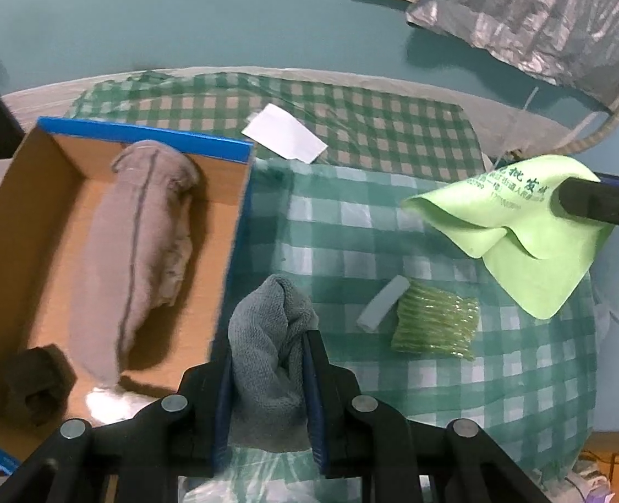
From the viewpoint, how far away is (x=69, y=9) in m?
0.49

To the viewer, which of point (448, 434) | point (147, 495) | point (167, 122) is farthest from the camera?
point (167, 122)

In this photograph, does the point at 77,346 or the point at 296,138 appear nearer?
the point at 77,346

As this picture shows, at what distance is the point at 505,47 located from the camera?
0.64m

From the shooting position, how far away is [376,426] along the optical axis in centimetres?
7.2

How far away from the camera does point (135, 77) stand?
74.4cm

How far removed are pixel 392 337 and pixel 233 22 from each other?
75.9 cm

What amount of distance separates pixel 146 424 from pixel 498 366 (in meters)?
0.41

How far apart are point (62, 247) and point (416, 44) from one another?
0.91 meters

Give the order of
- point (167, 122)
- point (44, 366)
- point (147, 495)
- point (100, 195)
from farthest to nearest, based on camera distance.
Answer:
point (167, 122) → point (100, 195) → point (44, 366) → point (147, 495)

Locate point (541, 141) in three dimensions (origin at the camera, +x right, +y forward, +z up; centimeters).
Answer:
(99.7, 112.4, 45.5)

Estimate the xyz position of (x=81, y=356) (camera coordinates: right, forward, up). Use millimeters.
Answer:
(-189, 226, -90)

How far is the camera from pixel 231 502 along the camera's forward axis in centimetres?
24.8

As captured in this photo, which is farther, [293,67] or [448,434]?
[293,67]

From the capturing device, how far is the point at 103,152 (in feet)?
0.91

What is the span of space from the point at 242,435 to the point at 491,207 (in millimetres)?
150

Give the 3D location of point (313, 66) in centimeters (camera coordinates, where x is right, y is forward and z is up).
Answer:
(2.3, 82.4, 50.3)

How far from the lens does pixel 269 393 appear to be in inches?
3.68

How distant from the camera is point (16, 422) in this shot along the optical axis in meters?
0.21

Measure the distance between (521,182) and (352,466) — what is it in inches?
5.73

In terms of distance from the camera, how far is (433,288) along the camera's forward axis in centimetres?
35.7

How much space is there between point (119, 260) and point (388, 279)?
0.27 meters

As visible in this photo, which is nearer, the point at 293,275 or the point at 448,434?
the point at 448,434
